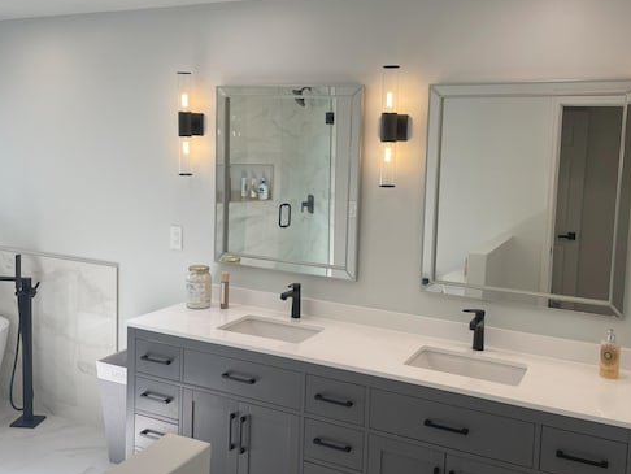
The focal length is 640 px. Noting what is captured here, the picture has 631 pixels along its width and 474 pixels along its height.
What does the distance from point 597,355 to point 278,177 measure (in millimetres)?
1682

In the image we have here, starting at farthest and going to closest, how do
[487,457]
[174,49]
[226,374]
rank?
[174,49] > [226,374] > [487,457]

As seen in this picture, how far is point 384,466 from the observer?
2.54 metres

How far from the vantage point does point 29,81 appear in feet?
13.1

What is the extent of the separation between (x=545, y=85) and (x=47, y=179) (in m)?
3.00

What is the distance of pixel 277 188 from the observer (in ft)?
10.8

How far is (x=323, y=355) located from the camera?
8.73 feet

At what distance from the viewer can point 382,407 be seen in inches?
99.0

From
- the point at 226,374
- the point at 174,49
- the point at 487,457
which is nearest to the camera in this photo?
the point at 487,457

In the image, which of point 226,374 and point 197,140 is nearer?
point 226,374

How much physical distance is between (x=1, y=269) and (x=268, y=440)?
2491mm

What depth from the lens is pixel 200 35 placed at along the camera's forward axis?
3.37m

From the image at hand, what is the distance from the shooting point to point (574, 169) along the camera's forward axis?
101 inches

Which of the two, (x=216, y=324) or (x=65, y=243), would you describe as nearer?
(x=216, y=324)

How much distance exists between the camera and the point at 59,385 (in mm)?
4186

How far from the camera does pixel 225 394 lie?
2869mm

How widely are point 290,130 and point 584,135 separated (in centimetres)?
137

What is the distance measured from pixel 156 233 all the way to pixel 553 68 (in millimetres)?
2268

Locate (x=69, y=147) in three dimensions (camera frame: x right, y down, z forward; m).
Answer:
(-1.50, -0.55, 3.91)

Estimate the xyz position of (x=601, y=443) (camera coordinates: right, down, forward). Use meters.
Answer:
(0.95, 0.68, 2.15)

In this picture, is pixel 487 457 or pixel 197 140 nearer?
pixel 487 457

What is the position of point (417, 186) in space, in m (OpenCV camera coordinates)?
(0.46, -0.23, 2.91)

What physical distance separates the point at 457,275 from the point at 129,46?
2232 mm
